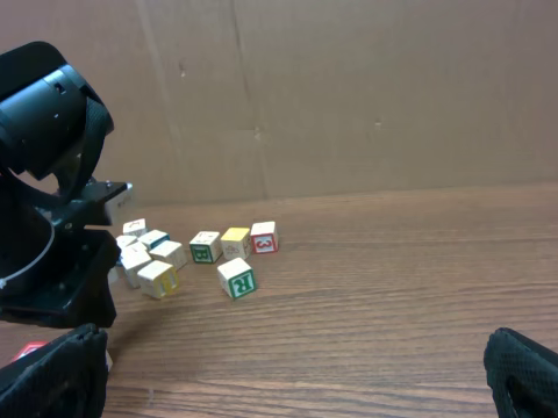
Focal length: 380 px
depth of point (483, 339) About 308 millimetres
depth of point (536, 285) About 353 millimetres
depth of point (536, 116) About 507 millimetres
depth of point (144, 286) About 445 millimetres
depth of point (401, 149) About 566 millimetres
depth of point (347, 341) About 333 millimetres
